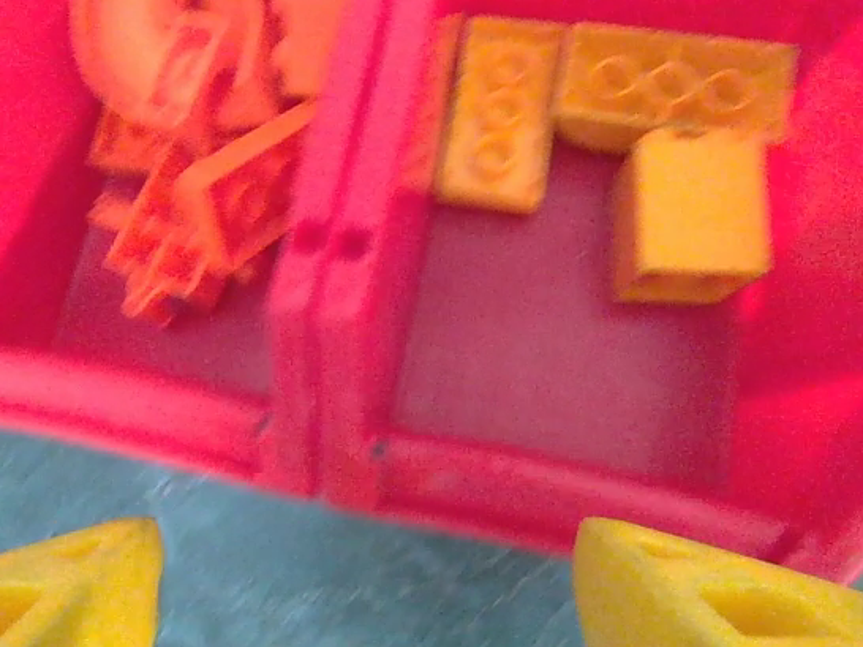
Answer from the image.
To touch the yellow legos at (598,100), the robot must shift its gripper 7 centimeters right, 5 centimeters up and 13 centimeters forward.
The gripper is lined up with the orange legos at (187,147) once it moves 6 centimeters left and 3 centimeters up.
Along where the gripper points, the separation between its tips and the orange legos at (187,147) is 13 centimeters.
